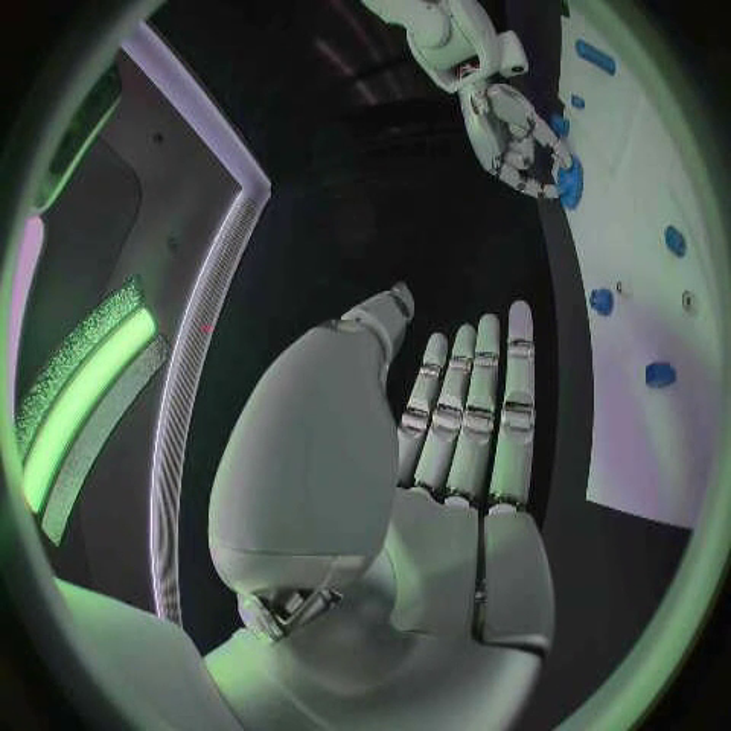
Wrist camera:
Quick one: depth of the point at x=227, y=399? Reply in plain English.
From the viewpoint of this photo, the point at x=227, y=399 is 865 mm away.

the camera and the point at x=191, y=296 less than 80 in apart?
Yes.

